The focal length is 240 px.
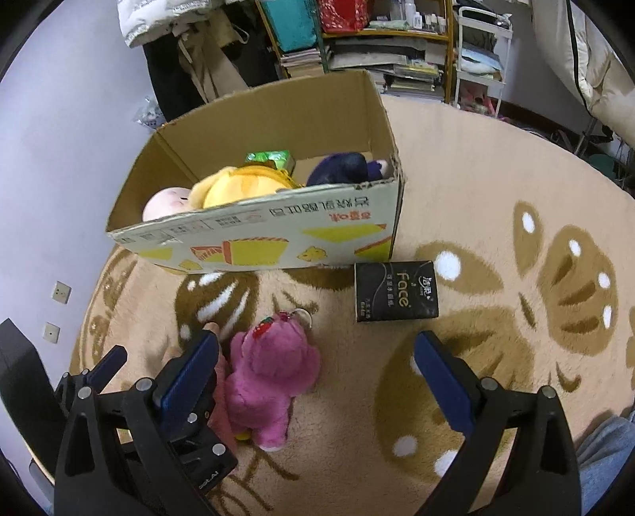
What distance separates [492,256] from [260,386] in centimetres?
23.1

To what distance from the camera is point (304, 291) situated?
220 millimetres

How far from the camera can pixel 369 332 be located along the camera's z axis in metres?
0.192

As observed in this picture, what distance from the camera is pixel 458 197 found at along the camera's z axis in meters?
0.223

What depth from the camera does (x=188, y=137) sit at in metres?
0.229

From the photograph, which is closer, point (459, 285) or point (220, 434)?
point (220, 434)

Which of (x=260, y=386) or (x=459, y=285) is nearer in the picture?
(x=260, y=386)

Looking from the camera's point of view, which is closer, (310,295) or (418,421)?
(418,421)

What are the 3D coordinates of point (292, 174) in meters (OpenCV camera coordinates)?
(-0.028, -0.103, 0.269)

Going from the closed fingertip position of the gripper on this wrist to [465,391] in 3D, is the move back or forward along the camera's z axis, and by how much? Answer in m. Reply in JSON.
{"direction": "back", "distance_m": 0.067}

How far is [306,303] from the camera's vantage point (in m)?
0.215

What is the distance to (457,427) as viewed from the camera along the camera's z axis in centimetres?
6.0

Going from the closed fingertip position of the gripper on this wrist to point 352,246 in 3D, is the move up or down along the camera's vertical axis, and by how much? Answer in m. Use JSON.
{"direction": "up", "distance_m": 0.049}

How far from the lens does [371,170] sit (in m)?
0.140

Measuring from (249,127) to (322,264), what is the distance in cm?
16.6

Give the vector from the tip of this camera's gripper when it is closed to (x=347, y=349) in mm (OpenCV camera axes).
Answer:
(24, 34, 61)

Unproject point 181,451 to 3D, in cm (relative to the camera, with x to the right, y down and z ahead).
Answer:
(-7.3, 10.1, 8.7)

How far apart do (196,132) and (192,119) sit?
0.063ft

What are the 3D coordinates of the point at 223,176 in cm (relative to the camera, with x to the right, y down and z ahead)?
(-7.6, -7.1, 18.0)

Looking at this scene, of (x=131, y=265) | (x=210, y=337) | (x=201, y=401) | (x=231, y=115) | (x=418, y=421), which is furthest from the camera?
(x=131, y=265)

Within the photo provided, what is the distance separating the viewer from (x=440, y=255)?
20.3cm

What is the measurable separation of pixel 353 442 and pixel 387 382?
5.9 cm

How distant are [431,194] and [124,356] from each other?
1.123 feet

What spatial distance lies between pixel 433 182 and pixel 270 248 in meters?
0.189

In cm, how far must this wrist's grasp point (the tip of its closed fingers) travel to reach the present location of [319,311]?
8.1

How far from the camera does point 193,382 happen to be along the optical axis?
0.260 feet

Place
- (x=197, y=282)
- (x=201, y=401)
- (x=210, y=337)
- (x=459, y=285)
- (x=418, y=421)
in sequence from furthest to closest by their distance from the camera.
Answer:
(x=197, y=282) → (x=459, y=285) → (x=418, y=421) → (x=201, y=401) → (x=210, y=337)
